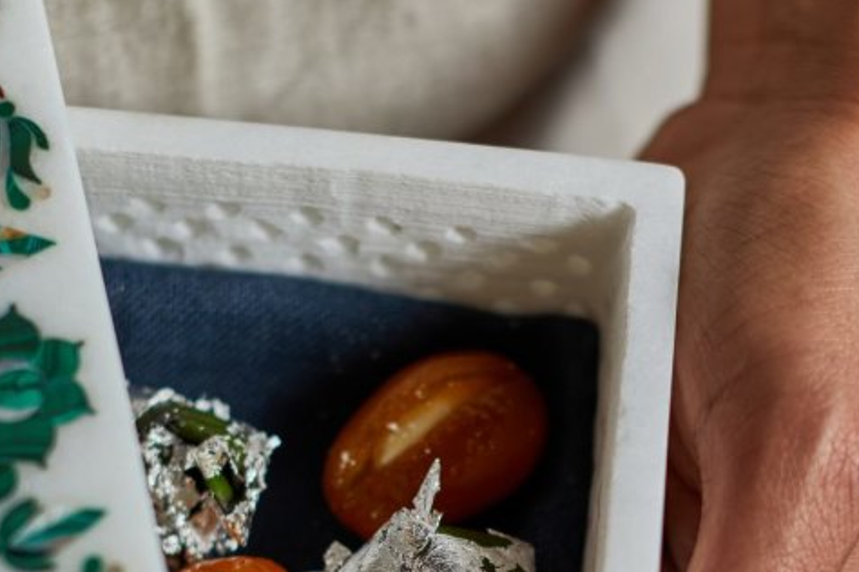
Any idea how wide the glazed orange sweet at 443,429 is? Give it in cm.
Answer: 2.4 cm
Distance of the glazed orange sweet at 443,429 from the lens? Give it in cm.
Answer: 36.4 cm
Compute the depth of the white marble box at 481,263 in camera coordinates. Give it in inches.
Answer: 14.6 in
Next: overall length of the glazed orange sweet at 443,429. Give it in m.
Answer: 0.035 m
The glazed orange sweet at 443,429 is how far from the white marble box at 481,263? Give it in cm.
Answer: 2.7 cm
